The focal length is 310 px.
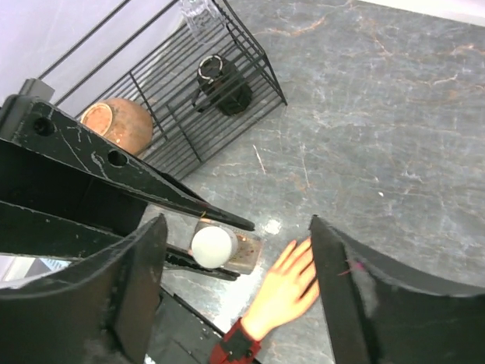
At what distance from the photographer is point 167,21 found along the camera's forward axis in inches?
31.43

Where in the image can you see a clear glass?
[199, 8]

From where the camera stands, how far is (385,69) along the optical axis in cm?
57.0

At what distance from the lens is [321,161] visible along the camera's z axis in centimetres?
56.8

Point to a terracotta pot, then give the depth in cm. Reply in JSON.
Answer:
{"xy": [116, 126], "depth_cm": 48.7}

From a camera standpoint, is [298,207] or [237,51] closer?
[298,207]

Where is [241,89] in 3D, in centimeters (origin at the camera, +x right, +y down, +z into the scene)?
(-0.3, -18.1, 59.4)

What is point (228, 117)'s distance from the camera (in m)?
0.653

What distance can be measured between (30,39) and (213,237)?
669 millimetres

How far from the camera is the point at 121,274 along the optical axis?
0.090 metres

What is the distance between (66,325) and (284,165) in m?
0.543

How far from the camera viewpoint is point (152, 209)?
26.10 inches

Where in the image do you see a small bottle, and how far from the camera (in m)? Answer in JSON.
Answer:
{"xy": [244, 254], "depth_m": 0.153}

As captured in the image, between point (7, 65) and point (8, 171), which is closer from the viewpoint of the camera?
point (8, 171)

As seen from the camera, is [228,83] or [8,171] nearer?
[8,171]

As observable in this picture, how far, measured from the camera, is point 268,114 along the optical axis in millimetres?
627

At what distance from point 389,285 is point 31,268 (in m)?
0.878

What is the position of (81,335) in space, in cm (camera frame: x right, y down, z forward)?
(-3.7, 3.5, 6.9)

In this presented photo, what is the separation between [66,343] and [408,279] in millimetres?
80

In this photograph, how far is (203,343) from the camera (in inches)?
21.83
